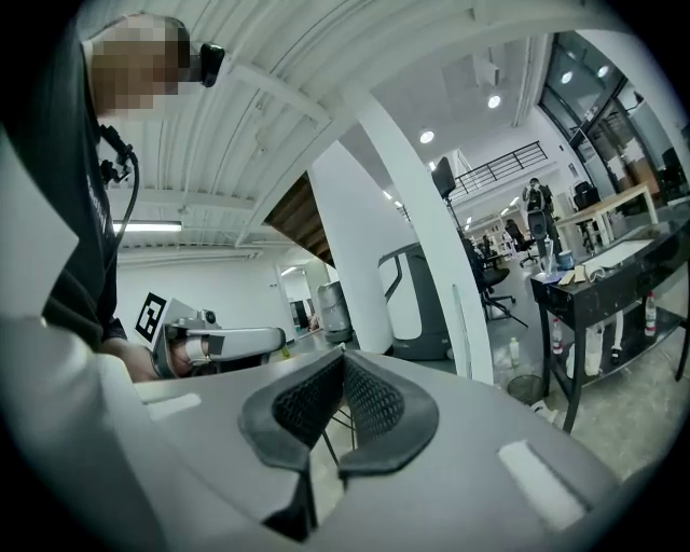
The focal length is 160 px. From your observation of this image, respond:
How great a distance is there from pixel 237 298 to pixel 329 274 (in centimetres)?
220.9

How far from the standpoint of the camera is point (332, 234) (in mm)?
1599

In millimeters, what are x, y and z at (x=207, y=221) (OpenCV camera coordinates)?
(-2324, -810, 2216)

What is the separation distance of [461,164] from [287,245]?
285.84 inches

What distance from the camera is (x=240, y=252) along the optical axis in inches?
119.64

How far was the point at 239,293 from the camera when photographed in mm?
3152

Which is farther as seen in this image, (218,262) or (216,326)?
(218,262)

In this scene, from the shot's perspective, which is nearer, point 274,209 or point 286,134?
point 286,134

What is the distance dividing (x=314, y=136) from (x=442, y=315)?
2026mm

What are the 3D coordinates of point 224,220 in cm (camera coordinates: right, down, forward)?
(-209.0, -85.2, 239.6)

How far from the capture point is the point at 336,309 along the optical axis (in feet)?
9.11

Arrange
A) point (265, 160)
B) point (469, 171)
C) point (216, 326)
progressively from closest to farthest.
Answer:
point (216, 326)
point (265, 160)
point (469, 171)

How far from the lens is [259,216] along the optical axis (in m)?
2.34

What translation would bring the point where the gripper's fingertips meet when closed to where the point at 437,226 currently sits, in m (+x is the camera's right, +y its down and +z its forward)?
(0.510, -0.287, 0.706)

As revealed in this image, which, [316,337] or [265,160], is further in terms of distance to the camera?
[316,337]

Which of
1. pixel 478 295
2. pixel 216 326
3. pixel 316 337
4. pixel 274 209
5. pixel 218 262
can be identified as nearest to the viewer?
pixel 216 326

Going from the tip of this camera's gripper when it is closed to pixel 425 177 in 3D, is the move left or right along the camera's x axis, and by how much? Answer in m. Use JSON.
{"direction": "right", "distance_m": 0.469}

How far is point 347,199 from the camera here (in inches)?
80.87

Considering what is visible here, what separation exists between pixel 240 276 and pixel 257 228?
1344 mm

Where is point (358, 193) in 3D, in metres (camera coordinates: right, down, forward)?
(0.204, -1.189, 2.411)

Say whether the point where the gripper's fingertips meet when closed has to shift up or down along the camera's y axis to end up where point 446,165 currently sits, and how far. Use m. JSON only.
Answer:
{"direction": "up", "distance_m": 1.056}

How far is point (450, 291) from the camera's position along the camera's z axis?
79.6 centimetres

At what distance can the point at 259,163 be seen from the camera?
1660 mm

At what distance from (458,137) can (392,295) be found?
22.484 ft

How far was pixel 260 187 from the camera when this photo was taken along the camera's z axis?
2.06m

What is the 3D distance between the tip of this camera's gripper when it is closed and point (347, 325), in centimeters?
274.5

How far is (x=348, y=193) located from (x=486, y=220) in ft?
20.35
